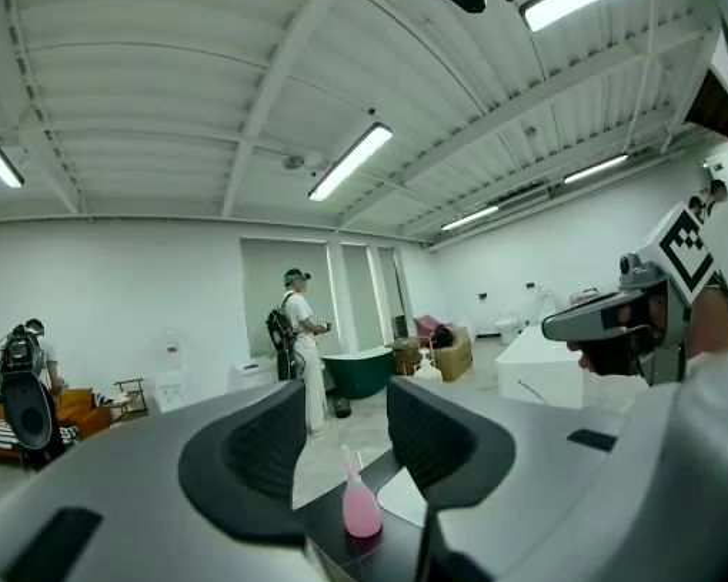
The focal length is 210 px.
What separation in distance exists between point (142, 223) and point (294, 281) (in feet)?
6.636

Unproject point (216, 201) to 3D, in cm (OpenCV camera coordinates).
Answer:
(-181.2, -110.1, 215.9)

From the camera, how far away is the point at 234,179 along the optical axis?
1675 millimetres

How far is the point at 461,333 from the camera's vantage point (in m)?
3.365

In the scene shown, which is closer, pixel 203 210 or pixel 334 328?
pixel 203 210

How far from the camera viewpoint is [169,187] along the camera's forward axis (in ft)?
5.261

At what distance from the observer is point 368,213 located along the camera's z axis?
347.8cm

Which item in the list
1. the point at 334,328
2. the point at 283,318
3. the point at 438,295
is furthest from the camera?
the point at 438,295

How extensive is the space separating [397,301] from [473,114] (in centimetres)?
352.7

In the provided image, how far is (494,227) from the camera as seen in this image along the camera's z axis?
440.5 centimetres

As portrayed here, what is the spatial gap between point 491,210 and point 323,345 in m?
3.594

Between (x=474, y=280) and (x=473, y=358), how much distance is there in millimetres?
2033

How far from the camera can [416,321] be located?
177.94 inches

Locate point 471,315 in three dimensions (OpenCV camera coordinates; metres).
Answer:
(2.617, 0.620, 5.009)

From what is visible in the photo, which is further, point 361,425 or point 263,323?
point 263,323

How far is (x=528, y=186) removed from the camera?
319.5cm

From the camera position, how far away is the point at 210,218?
215.1 centimetres

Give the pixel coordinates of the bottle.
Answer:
(360, 509)
